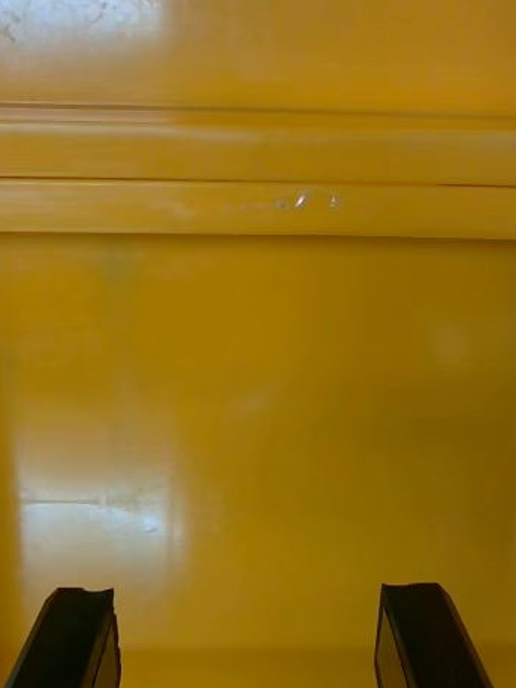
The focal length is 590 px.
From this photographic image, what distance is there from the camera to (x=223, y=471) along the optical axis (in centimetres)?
27.3

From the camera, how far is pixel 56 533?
0.284 m

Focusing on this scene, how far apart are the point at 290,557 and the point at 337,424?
0.251ft

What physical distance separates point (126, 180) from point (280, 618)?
0.789ft

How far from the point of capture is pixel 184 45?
0.686 ft

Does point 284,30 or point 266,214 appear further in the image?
point 284,30

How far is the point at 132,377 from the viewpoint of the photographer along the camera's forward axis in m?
0.255

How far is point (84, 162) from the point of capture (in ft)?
0.527

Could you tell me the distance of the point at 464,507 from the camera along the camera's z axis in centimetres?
28.4

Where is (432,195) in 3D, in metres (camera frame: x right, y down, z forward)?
(0.050, -0.042, 0.167)

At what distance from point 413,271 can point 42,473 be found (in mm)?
189

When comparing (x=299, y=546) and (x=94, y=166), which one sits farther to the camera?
(x=299, y=546)

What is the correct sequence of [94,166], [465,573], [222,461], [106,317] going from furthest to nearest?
[465,573], [222,461], [106,317], [94,166]

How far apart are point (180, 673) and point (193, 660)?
12 millimetres

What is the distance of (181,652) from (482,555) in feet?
0.537

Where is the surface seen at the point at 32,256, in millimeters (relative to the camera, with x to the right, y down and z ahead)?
(-91, -35, 235)

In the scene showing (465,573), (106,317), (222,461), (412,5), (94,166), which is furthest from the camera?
(465,573)

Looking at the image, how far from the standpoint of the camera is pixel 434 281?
243mm

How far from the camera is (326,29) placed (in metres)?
0.208

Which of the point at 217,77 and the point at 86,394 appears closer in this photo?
the point at 217,77

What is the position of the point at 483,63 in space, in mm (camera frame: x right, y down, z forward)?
(84, -104, 214)

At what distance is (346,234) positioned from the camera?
0.558 ft

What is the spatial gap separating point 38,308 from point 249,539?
146mm
